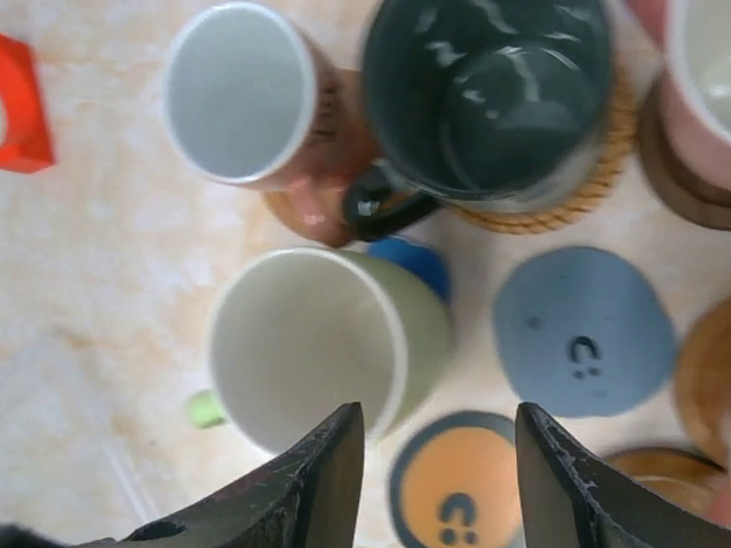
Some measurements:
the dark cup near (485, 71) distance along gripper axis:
7.7 inches
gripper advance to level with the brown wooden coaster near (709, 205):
5.3 inches
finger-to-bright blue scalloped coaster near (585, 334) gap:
6.2 inches
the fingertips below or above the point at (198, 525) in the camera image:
above
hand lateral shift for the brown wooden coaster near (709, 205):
4.7 inches to the right
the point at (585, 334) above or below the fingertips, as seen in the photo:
above
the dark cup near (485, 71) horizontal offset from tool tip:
0.7 inches to the right
